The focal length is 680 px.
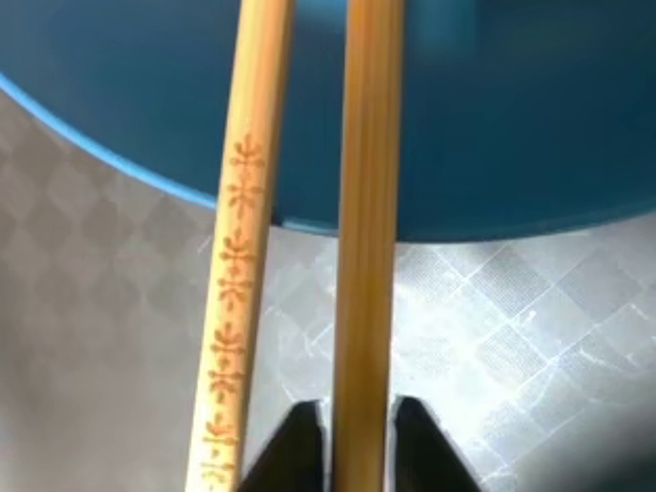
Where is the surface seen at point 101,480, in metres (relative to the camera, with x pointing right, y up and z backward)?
(-0.063, -0.066, -0.196)

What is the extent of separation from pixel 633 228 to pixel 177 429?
123 mm

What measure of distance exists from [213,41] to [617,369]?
0.105m

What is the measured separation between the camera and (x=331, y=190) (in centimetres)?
10.2

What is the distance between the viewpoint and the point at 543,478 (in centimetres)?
15.4

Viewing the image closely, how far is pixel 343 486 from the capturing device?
0.087m

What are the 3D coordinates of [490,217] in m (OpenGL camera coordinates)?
(0.022, 0.004, -0.091)

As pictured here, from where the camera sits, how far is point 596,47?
109 millimetres

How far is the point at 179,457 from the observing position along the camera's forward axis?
0.185 metres

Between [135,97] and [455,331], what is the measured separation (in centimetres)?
8.2

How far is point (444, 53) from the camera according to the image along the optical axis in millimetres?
122

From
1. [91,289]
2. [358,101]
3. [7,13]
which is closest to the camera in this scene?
[358,101]

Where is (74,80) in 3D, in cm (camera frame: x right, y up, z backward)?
(-4.2, 2.7, -11.2)

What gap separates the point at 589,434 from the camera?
0.147 metres

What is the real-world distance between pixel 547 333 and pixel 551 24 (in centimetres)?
6.3

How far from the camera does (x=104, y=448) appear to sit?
193 millimetres

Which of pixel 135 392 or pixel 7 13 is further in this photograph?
pixel 135 392

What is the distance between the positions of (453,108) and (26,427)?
0.157m

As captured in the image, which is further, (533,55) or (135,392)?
(135,392)

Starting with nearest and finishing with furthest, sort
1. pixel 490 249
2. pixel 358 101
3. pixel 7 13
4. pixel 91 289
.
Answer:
pixel 358 101, pixel 7 13, pixel 490 249, pixel 91 289

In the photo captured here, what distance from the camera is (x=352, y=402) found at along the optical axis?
87 mm

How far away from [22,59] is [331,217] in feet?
0.192

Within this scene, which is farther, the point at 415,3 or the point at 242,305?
the point at 415,3
